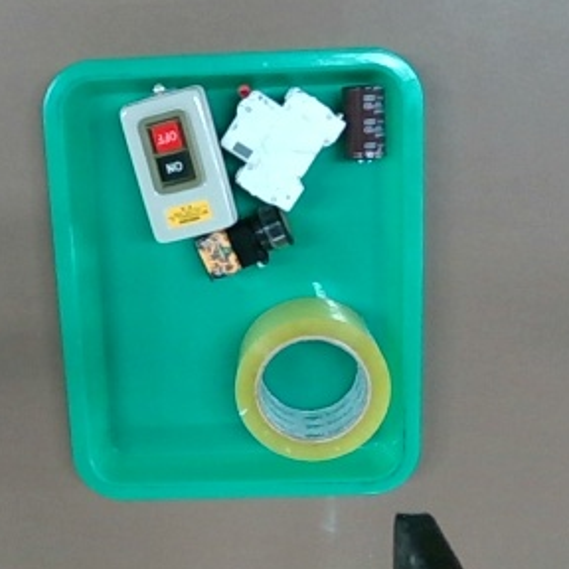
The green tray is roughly 10.4 inches across.
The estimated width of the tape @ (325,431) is 4.3 inches.
